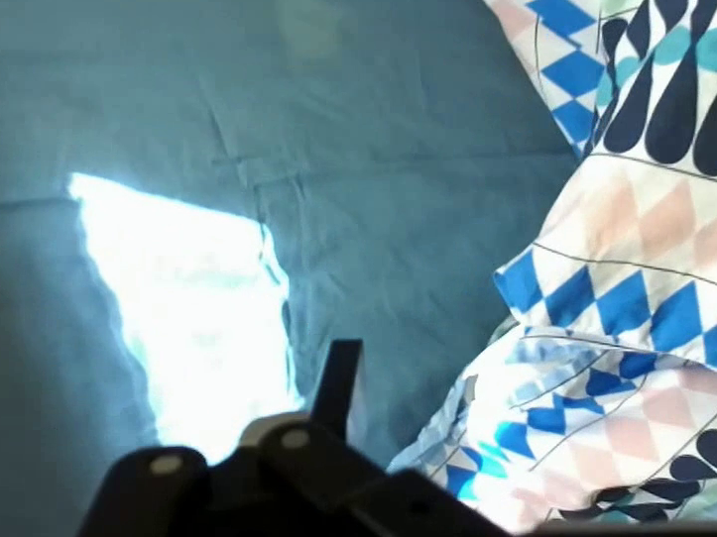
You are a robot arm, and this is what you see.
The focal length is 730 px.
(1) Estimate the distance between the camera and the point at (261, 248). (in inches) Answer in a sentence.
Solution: The camera is separated from the point at (261, 248) by 18.9 in.
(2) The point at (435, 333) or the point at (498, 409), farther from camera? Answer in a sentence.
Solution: As for the point at (435, 333) and the point at (498, 409), the farther away is the point at (435, 333).
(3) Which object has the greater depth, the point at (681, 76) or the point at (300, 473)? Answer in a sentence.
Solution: Between the point at (681, 76) and the point at (300, 473), the greater distance from the camera belongs to the point at (681, 76).
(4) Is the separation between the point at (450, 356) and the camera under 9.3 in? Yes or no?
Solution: no
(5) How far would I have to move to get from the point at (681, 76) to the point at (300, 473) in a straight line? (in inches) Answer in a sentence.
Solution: distance from the point at (681, 76) to the point at (300, 473) is roughly 9.2 in
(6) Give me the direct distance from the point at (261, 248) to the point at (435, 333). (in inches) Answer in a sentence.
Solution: The Euclidean distance from the point at (261, 248) to the point at (435, 333) measures 5.3 in.
